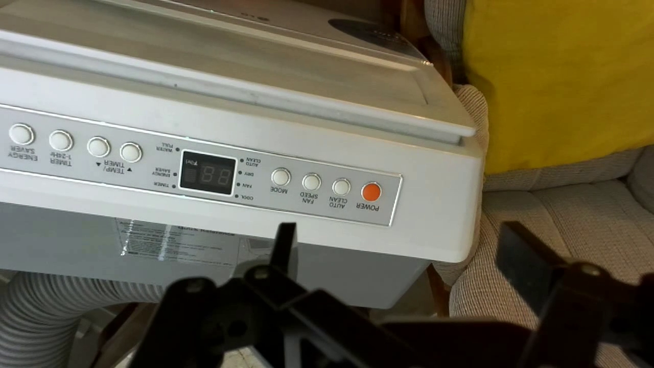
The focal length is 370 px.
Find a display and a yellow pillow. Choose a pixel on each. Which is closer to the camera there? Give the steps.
Display: at (207, 169), depth ≈ 29.8 cm
Yellow pillow: at (559, 52), depth ≈ 54.4 cm
Comparison: 29.8 < 54.4
Closer: display
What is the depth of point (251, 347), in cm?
11.5
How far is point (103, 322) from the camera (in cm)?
116.5
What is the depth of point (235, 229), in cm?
31.5
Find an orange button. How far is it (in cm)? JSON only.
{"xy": [371, 192], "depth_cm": 32.2}
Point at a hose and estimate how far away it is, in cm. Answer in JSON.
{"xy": [46, 302], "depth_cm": 60.3}
